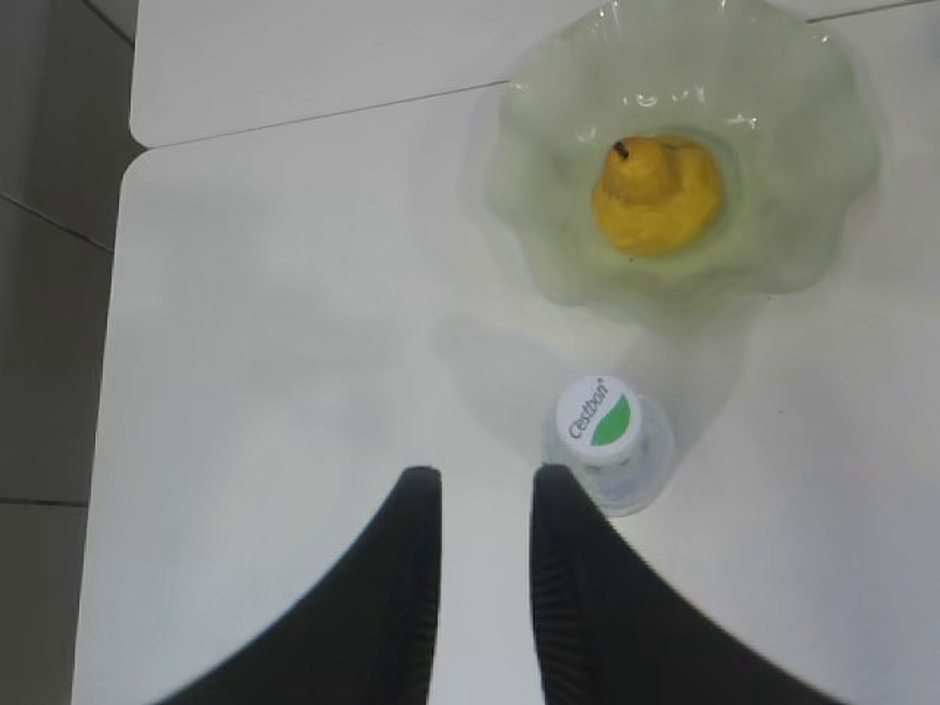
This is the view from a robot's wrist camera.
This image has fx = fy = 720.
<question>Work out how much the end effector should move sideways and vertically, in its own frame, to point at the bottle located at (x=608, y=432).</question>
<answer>right: 4.7 cm / down: 5.5 cm</answer>
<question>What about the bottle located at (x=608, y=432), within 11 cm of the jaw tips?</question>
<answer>no</answer>
